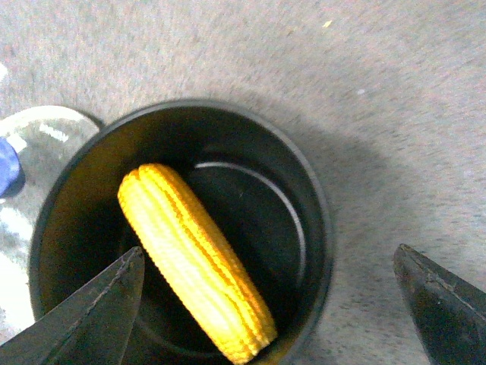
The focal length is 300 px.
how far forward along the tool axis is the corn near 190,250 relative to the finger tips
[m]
0.070 m

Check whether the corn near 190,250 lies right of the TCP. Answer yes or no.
no

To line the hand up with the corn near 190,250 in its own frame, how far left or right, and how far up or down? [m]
left 0.042 m, then down 0.062 m

